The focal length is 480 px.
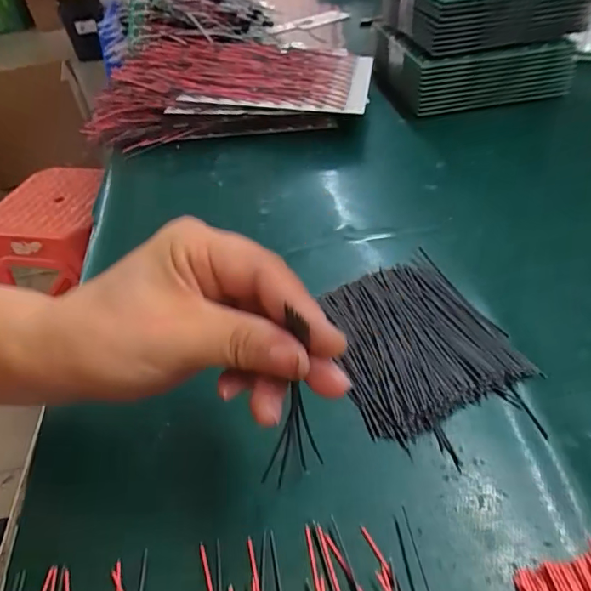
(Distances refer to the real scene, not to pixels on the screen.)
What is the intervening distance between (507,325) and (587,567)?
0.157 metres

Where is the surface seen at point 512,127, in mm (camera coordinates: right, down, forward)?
(272, -211, 606)

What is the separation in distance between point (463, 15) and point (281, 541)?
1.871ft

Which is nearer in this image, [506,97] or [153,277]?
[153,277]

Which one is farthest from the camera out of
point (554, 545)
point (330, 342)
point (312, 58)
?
point (312, 58)

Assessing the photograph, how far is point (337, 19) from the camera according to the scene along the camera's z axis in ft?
3.272

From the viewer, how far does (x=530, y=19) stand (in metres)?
0.553

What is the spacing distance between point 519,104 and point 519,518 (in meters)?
0.526

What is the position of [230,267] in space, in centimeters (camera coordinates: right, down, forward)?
(-2.7, -1.1, 19.8)

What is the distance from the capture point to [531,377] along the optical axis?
29.1 centimetres

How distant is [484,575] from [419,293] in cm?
18.2

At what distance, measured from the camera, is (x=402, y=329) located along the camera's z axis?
0.318m

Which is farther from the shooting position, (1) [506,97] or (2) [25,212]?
(2) [25,212]

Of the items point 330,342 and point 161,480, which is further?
point 161,480

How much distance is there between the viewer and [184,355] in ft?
0.630

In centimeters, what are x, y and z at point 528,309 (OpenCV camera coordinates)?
(16.3, 1.0, 33.8)

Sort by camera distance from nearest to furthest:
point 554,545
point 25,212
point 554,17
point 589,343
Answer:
point 554,545 < point 589,343 < point 554,17 < point 25,212

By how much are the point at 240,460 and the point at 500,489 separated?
136 millimetres

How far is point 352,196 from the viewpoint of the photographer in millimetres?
637

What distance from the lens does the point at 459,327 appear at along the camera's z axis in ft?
1.066

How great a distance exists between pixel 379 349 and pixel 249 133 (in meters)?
0.391

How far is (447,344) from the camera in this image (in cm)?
31.2

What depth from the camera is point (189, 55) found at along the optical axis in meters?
0.703
